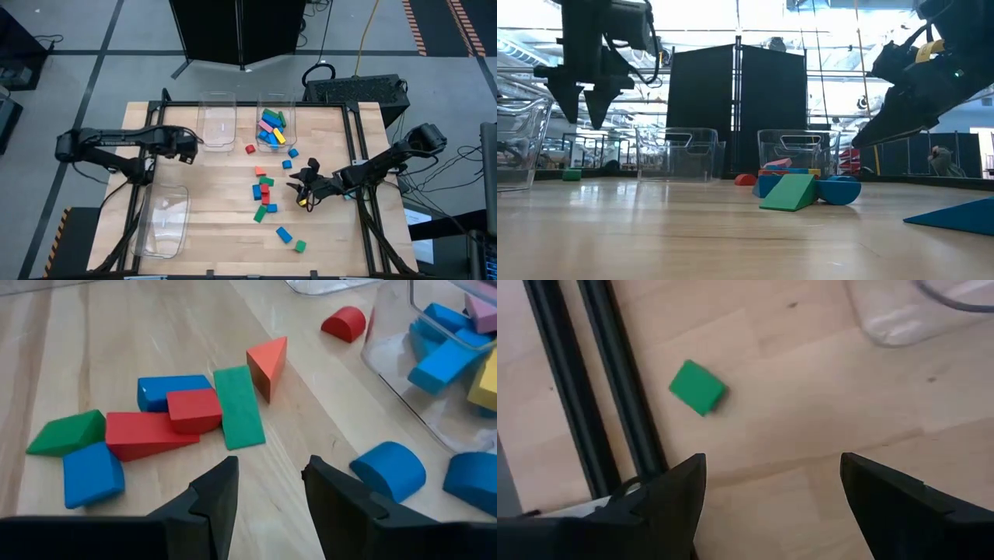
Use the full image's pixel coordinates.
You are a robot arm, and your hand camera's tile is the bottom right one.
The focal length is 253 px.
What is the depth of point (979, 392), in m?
0.18
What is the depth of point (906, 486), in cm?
7.1
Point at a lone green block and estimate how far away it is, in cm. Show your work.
Position in the image: (697, 388)
Edges: (686, 404), (709, 372)
Size in pixels = √((709 − 686)² + (404 − 372)²) = 39 px
Actual size ≈ 3.3 cm
Distance = focal length × actual size / size in pixels = 253 × 3.3 / 39 = 21.4 cm
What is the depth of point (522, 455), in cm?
26.8
